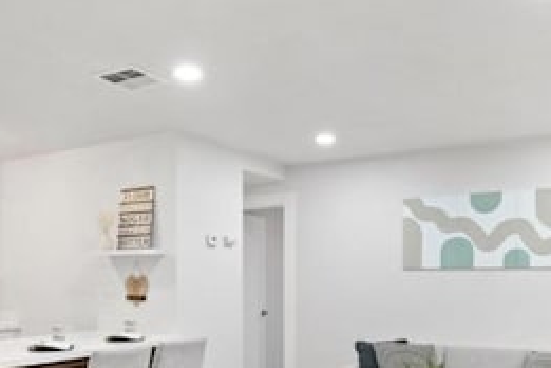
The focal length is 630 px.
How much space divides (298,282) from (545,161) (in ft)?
8.06

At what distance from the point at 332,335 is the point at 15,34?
3.96 metres

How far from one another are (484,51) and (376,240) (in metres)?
2.76

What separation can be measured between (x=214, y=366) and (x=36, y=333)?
1.72 m

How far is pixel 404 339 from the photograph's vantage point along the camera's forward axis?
5.40 m

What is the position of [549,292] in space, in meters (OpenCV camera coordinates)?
(2.19, 0.88, 5.00)

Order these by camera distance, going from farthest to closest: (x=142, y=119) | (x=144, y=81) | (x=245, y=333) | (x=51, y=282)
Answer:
(x=245, y=333)
(x=51, y=282)
(x=142, y=119)
(x=144, y=81)

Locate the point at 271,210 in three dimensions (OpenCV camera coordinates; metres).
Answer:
(-0.05, 0.32, 6.98)

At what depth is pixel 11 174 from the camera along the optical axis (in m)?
5.91

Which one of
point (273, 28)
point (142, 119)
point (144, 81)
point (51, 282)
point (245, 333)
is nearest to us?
point (273, 28)

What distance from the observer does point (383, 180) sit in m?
5.88

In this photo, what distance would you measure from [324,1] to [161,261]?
270 cm

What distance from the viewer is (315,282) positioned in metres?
6.09

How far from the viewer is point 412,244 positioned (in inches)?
222

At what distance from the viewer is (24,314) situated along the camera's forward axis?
5618mm

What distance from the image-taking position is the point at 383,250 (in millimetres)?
5784

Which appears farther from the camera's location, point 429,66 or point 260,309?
point 260,309

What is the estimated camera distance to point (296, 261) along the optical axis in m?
6.22

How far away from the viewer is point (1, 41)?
318 cm

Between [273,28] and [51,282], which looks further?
[51,282]

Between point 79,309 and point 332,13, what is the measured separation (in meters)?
3.53

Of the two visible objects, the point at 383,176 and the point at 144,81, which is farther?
the point at 383,176

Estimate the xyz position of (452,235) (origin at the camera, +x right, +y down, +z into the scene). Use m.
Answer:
(1.53, 0.47, 5.46)
